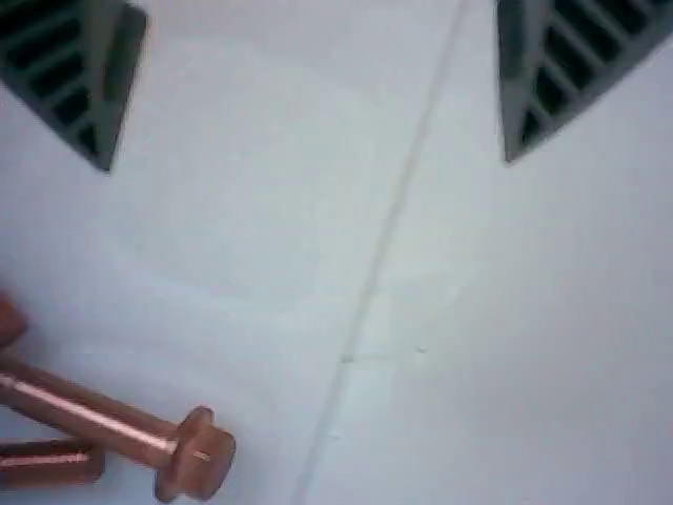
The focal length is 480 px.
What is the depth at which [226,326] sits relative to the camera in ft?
0.71

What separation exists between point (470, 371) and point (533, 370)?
0.03 meters

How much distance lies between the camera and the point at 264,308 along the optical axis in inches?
8.59

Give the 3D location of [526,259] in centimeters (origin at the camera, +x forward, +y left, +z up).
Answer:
(22.5, -9.4, -0.6)

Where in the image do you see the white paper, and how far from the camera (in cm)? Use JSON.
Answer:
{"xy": [473, 347], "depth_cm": 22.4}

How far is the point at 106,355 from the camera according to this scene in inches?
8.42

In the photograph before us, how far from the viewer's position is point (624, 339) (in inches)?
8.91

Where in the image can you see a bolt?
[126,431]

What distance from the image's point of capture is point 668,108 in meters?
0.22

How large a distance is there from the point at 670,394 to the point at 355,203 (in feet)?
0.57

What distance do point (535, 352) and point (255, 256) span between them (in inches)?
5.46

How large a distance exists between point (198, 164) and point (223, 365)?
91 mm

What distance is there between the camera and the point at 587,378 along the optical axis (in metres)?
0.23

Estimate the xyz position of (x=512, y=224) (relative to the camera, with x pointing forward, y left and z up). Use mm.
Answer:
(224, -87, 10)

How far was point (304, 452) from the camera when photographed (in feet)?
0.72

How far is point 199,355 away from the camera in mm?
216
